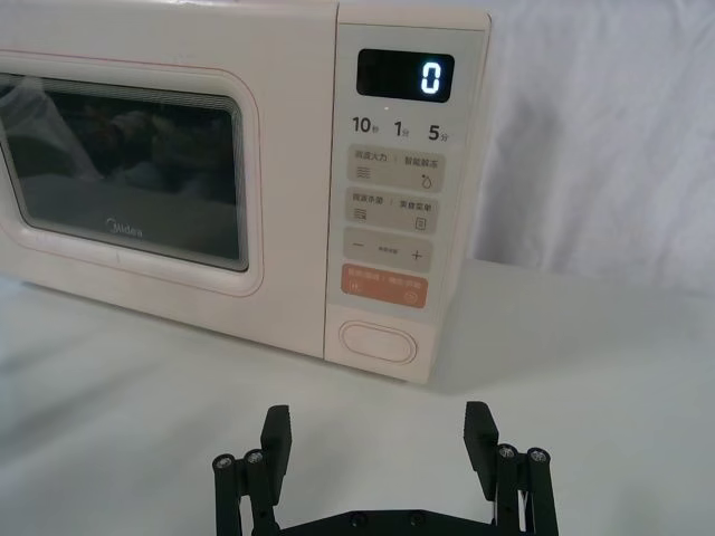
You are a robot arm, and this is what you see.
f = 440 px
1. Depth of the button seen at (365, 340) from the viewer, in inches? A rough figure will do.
It's roughly 12 inches from the lens.
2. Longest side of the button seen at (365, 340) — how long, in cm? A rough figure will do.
Roughly 6 centimeters at its longest.
